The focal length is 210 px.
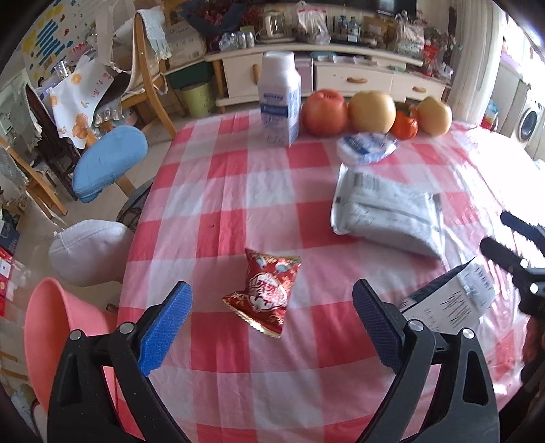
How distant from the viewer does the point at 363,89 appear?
42.88 inches

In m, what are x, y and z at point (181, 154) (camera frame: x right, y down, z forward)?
(-0.154, -0.119, 0.312)

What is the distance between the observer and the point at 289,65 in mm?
197

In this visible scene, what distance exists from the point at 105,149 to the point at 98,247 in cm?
34.3

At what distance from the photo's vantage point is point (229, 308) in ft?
0.574

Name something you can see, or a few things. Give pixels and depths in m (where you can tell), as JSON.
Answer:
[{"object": "upright white bottle", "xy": [279, 102], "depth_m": 0.232}, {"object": "red snack packet", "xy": [264, 291], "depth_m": 0.153}, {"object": "apple", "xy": [324, 112], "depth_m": 0.259}, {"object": "pink bin", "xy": [57, 340]}, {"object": "checked tablecloth", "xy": [238, 190], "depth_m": 0.251}]

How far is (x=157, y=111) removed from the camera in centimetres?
95.1

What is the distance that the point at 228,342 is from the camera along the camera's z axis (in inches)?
6.22

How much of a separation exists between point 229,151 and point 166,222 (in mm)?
140

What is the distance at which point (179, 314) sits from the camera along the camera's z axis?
0.094 metres

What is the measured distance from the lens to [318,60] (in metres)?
0.975

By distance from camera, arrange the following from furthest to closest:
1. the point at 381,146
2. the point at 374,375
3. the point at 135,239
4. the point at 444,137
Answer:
the point at 444,137
the point at 381,146
the point at 135,239
the point at 374,375

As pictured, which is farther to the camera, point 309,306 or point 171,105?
point 171,105

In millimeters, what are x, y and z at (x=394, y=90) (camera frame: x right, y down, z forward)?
(845, -945, 1066)

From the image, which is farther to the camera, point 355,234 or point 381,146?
point 381,146

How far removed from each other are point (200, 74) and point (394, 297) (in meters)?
1.468

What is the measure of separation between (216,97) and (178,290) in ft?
4.930

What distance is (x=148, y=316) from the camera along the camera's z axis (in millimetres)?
75
